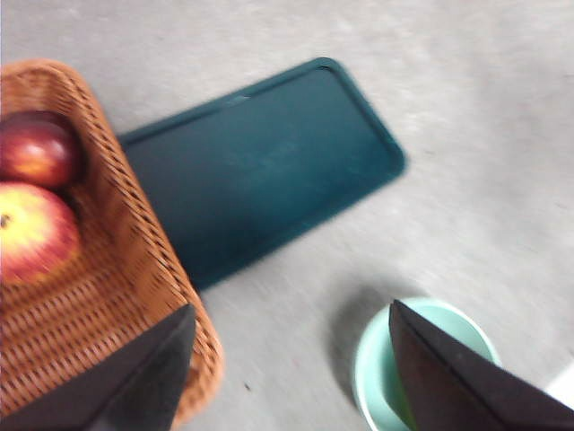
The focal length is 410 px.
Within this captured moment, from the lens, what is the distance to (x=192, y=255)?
13.92 inches

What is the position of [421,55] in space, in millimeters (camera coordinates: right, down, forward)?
(155, -196, 498)

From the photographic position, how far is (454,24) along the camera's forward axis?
52.8 cm

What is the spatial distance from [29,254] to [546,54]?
2.071 feet

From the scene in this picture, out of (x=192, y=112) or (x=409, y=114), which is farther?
(x=409, y=114)

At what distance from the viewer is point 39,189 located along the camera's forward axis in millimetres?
279

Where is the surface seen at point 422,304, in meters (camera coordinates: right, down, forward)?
(0.106, 0.073, 0.334)

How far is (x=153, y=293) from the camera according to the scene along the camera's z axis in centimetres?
30.6

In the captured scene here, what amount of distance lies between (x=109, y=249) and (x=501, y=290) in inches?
14.53

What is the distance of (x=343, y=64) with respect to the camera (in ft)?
1.530

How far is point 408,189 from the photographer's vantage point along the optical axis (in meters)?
0.428

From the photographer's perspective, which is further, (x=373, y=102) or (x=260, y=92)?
(x=373, y=102)

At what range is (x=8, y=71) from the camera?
306mm

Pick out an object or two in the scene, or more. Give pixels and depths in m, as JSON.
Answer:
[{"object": "bowl", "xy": [376, 360], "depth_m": 0.358}, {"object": "dark teal tray", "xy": [260, 170], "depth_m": 0.397}]

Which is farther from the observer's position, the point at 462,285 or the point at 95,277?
the point at 462,285

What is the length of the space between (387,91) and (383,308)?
0.809 ft

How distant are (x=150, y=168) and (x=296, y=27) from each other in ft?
0.788

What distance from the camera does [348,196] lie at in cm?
40.8
